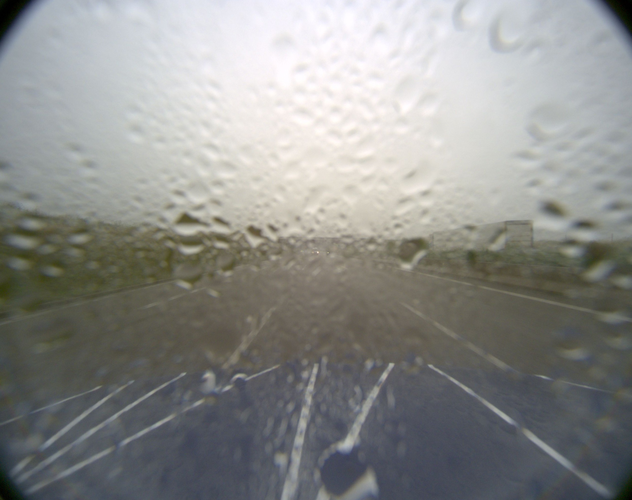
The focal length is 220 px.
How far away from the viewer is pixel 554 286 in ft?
22.2

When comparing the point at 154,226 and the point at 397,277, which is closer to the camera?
the point at 397,277

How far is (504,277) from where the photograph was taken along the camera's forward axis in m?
8.55

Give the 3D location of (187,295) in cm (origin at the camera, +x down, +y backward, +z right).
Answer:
(173, -887, -519)

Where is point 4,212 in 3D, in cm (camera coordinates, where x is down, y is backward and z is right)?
(-328, -1828, -2578)

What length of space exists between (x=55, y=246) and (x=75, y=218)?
504 inches

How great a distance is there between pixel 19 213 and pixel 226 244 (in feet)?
79.0

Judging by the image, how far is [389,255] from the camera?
2347 centimetres

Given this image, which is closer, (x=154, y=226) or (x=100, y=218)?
(x=100, y=218)

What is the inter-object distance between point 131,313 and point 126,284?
7.58 metres

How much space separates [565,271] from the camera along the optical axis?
282 inches

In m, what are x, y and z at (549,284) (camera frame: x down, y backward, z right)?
(0.99, -6.84, 7.18)

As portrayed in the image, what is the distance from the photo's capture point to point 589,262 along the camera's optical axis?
651 centimetres

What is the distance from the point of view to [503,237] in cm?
2191

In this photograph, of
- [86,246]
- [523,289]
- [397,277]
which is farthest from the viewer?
[86,246]

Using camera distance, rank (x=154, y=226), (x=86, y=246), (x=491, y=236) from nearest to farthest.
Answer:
(x=86, y=246) < (x=491, y=236) < (x=154, y=226)

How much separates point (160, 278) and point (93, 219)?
19.5 meters

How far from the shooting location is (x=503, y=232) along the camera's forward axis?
21.9 meters

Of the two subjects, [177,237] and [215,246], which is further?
[215,246]

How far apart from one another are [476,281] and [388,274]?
4.97 m

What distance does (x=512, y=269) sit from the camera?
8274 mm

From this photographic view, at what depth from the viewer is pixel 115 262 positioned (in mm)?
15356

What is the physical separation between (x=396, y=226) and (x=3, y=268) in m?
16.6
